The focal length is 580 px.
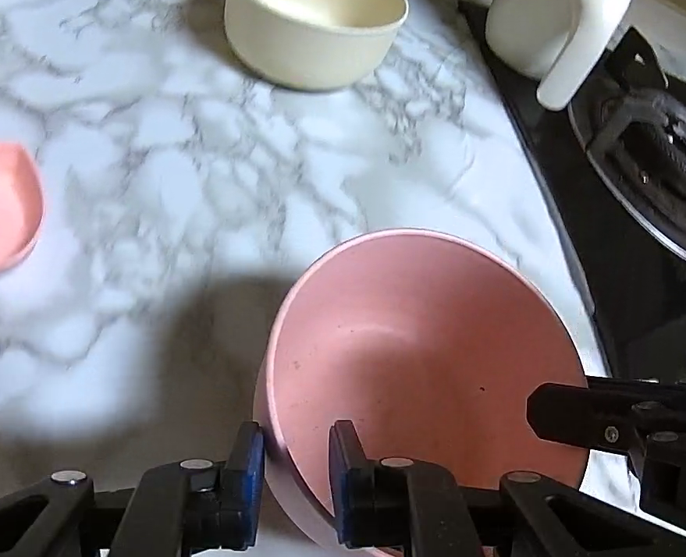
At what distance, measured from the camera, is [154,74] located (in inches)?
12.47

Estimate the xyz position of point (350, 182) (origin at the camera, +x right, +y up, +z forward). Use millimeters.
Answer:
(4, 53, 316)

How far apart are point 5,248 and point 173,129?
0.114m

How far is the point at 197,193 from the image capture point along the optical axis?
28.1 cm

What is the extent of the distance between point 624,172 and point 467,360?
26.8 cm

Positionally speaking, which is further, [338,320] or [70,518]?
[338,320]

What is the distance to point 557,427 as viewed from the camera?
0.577 feet

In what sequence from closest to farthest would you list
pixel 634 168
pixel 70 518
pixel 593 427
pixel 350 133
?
pixel 70 518
pixel 593 427
pixel 350 133
pixel 634 168

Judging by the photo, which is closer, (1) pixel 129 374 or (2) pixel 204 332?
(1) pixel 129 374

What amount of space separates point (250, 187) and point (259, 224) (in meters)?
0.024

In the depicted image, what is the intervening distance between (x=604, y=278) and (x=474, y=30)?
24.9 centimetres

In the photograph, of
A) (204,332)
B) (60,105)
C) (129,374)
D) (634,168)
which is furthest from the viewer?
(634,168)

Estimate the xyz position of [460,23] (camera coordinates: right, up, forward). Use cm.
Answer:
(10.4, 22.0, 46.4)

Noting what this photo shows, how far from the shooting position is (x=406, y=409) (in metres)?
0.214

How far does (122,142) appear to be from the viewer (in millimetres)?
283

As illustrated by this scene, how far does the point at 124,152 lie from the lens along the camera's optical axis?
0.280m

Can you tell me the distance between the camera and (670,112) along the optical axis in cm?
42.3

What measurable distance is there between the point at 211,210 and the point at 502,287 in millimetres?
147

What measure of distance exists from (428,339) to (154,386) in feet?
0.359

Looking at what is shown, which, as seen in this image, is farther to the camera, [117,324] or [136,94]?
[136,94]

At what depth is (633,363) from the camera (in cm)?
30.6

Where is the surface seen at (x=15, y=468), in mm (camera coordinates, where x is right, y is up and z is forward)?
(-122, -71, 186)

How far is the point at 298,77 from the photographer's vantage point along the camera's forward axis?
328mm
